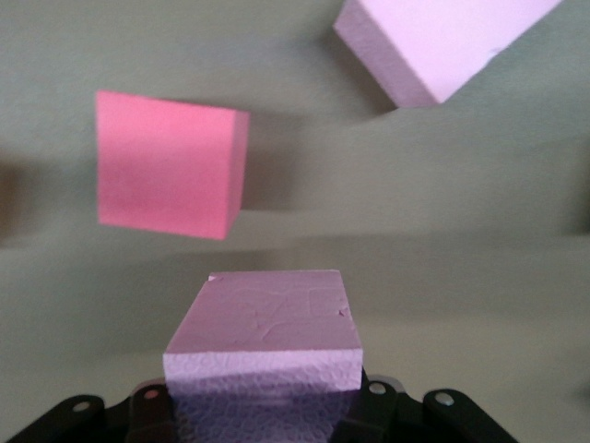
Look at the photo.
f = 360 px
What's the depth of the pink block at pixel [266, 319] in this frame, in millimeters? Around 122 mm.
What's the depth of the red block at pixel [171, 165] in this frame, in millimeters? Around 156 mm.
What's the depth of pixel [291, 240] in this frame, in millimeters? Around 229 mm.
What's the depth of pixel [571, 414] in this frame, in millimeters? Around 273 mm.
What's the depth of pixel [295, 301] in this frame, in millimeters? Around 135 mm.
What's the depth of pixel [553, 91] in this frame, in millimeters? Around 205 mm.
